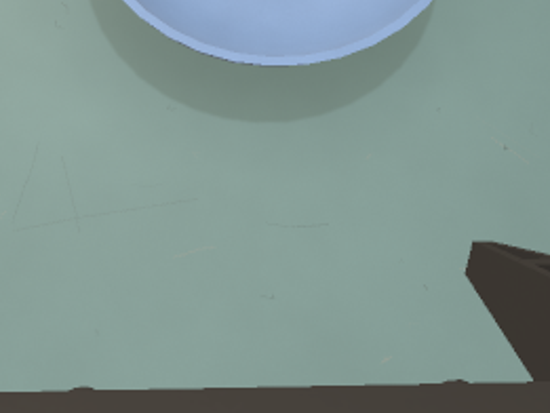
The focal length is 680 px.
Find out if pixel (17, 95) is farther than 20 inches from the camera No.
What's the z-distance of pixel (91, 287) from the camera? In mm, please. 218 millimetres.
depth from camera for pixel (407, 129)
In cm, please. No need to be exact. 25 centimetres.
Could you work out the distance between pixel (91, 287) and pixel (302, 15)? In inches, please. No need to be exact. 5 inches.
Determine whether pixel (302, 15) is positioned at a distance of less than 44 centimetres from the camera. Yes.
